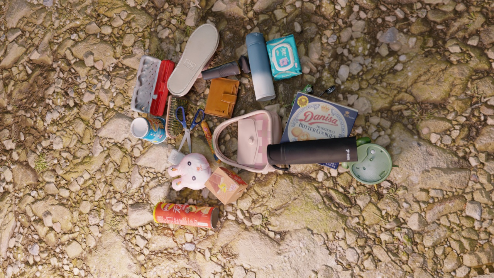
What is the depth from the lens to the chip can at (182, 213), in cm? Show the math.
Edges: (153, 211), (218, 218)
Physical size parallel to the image plane ≈ 21.8 cm
Size in pixels = √((218 − 153)² + (218 − 211)²) = 65 px
Focal length ≈ 350 px
Depth = focal length × physical size ÷ size in pixels = 350 × 21.8 ÷ 65 = 117.4 cm
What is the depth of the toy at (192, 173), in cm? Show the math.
Edges: (167, 171), (211, 171)
Physical size parallel to the image plane ≈ 14.4 cm
Size in pixels = 211 − 167 = 44 px
Depth = focal length × physical size ÷ size in pixels = 350 × 14.4 ÷ 44 = 114.5 cm
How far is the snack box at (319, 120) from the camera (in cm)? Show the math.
Edges: (288, 116), (356, 116)
Physical size parallel to the image plane ≈ 19.7 cm
Size in pixels = 356 − 288 = 68 px
Depth = focal length × physical size ÷ size in pixels = 350 × 19.7 ÷ 68 = 101.4 cm
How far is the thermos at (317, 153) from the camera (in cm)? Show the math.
Edges: (266, 156), (357, 148)
Physical size parallel to the image plane ≈ 25.2 cm
Size in pixels = √((357 − 266)² + (156 − 148)²) = 91 px
Depth = focal length × physical size ÷ size in pixels = 350 × 25.2 ÷ 91 = 96.9 cm
